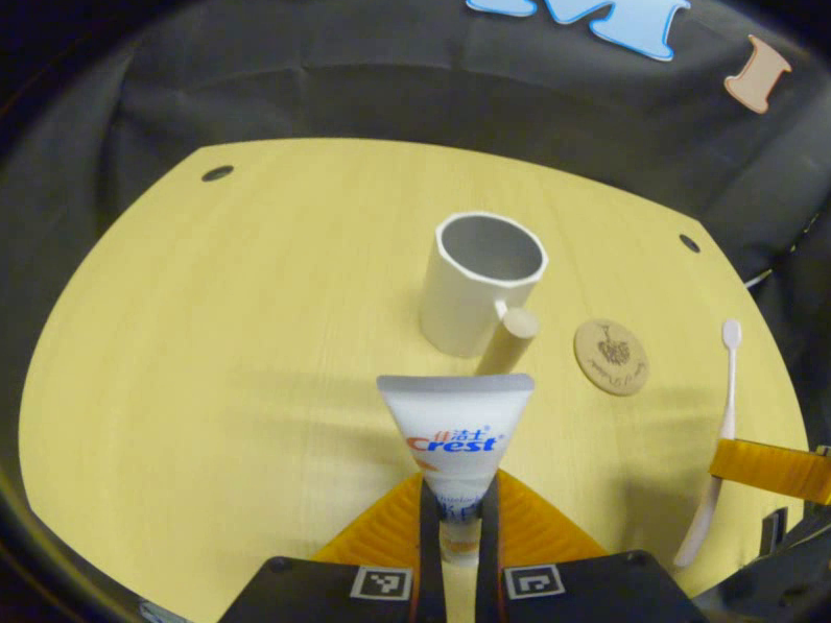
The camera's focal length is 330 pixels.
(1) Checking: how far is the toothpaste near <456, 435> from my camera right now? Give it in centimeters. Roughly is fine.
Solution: Estimated at 9 cm.
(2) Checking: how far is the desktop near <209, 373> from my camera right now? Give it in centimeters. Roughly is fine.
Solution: Estimated at 22 cm.
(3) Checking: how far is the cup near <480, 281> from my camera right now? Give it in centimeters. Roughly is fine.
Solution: Estimated at 21 cm.
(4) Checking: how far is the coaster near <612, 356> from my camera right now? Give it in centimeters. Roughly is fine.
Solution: Estimated at 32 cm.
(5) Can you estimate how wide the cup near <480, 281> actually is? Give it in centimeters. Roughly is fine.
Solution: Around 7 cm across.
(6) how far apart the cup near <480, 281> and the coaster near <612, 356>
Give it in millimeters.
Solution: My estimate is 194 mm.
